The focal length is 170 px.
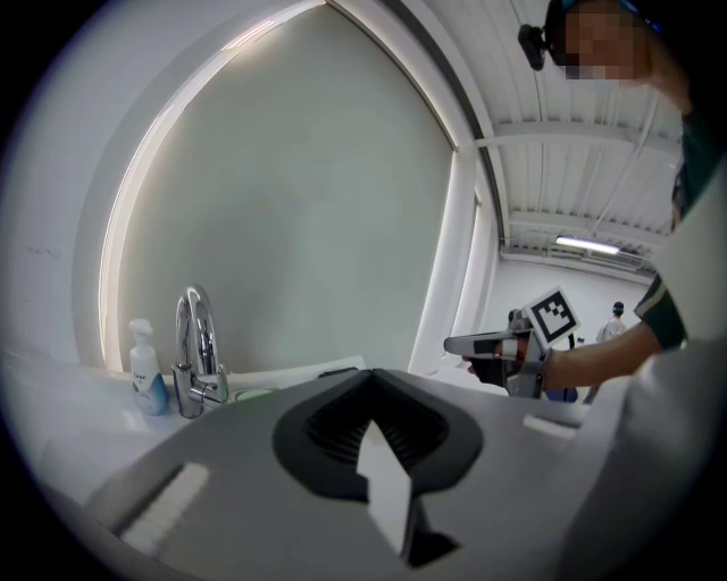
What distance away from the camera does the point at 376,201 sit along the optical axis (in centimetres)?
72.2

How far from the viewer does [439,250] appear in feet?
4.199

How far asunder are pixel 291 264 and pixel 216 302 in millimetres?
242

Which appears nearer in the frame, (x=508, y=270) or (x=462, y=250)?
(x=462, y=250)

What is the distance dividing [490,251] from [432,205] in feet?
6.423

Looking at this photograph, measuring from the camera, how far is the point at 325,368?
1.501ft

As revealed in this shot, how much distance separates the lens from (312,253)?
55.7 cm

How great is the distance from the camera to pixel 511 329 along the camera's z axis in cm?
19.4

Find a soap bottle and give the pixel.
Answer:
(144,369)

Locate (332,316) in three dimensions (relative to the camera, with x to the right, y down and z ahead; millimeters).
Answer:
(-126, 107, 660)

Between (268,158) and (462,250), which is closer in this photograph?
(268,158)

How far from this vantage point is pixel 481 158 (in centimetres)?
138.0

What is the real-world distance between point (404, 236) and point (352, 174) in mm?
445

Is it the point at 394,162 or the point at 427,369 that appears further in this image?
the point at 427,369

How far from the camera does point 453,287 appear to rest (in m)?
1.182

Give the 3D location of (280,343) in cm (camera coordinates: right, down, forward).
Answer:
(-27.9, 18.0, 52.0)

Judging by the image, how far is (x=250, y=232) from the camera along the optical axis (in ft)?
1.337

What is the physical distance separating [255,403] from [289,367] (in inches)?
23.00
